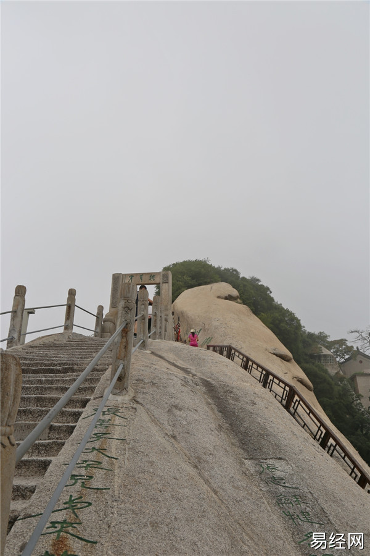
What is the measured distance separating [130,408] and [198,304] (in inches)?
697

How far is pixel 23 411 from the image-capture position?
12.7 ft

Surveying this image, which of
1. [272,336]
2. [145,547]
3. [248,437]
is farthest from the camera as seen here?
[272,336]

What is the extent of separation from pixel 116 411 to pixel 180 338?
55.9 ft

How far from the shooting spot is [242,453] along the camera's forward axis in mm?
4000

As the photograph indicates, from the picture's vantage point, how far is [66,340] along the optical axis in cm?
956

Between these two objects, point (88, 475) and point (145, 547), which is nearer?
point (145, 547)

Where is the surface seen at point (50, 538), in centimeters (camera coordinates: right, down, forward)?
(-76, 147, 203)

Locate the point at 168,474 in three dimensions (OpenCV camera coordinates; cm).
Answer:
(-13, 161, 292)

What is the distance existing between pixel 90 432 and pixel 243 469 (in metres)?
1.89

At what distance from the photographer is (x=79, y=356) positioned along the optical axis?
6.47m

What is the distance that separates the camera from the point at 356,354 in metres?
33.8

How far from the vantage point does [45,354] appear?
6.82 metres

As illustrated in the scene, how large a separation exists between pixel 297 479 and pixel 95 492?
238cm

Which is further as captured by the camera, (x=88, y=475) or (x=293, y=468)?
(x=293, y=468)

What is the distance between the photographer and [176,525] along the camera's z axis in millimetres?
2389

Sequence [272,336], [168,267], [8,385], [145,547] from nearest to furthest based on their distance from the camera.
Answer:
[8,385] → [145,547] → [272,336] → [168,267]

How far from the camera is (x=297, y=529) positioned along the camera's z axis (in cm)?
299

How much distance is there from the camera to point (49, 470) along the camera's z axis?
2686 millimetres

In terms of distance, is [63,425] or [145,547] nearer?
[145,547]

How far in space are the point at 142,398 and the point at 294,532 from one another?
6.66 feet

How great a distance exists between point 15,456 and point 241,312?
66.5 ft

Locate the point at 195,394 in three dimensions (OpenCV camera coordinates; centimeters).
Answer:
(15, 167, 513)
